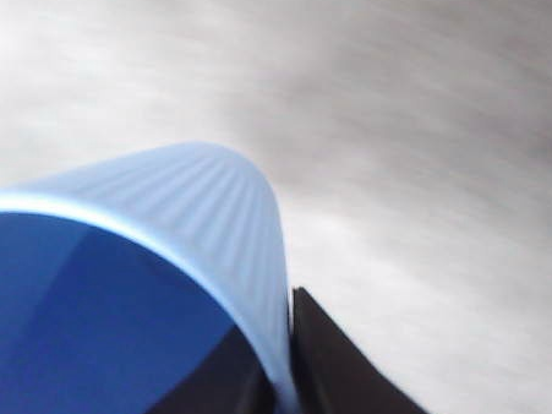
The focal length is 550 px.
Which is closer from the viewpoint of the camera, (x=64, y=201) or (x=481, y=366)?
(x=64, y=201)

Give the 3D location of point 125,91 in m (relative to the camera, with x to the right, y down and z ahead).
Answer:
(-0.076, -0.058, 0.277)

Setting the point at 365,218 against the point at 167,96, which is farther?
the point at 167,96

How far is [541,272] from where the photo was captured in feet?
0.649

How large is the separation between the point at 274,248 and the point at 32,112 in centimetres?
20.4

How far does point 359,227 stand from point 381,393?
0.486 ft

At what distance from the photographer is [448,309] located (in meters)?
0.216

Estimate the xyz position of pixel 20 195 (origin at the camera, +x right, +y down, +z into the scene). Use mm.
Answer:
(-38, -2, 83)

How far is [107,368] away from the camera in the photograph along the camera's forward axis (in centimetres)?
15.3

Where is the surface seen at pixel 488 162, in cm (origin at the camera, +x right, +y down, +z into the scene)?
(7.7, -1.6, 20.0)

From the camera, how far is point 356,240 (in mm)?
230

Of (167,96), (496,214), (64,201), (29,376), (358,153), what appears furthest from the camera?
(167,96)

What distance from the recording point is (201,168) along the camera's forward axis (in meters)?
0.191

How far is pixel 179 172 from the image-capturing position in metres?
0.174

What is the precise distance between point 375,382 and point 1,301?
0.315 feet

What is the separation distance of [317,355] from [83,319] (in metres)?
0.089

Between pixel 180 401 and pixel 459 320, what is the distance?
159 mm

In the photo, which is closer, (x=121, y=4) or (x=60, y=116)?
(x=121, y=4)

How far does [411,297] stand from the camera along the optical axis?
0.223 m

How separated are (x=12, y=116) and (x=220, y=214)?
235 millimetres

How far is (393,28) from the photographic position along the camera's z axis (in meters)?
0.208

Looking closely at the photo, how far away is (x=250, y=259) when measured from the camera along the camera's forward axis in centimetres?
12.7

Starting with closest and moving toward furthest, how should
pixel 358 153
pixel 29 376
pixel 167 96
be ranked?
pixel 29 376, pixel 358 153, pixel 167 96
